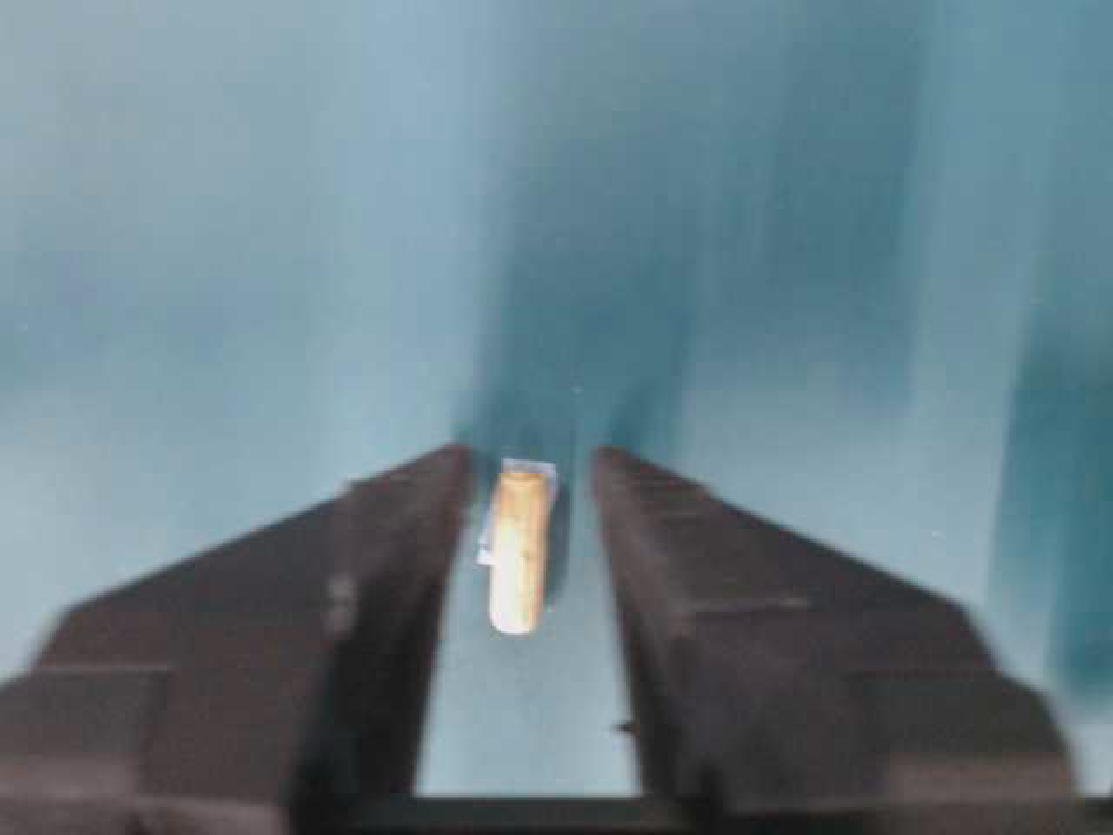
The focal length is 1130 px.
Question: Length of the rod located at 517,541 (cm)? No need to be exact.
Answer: ~3 cm

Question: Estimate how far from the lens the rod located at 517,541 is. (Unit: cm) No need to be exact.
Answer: ~18 cm

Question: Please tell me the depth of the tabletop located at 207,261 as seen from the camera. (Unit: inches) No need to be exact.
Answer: ~7 in

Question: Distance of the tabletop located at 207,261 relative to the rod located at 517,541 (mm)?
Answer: ~65 mm

